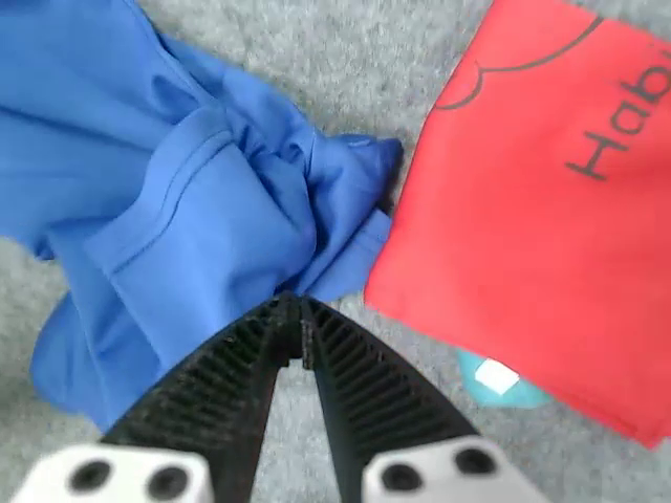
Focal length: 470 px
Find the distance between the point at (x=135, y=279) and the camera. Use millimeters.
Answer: 204 millimeters
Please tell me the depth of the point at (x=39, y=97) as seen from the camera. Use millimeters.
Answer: 223 millimeters
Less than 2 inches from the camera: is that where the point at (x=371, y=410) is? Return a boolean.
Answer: false
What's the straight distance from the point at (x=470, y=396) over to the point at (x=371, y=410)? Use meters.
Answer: 0.184 meters
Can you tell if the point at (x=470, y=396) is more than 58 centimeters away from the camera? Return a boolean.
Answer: false
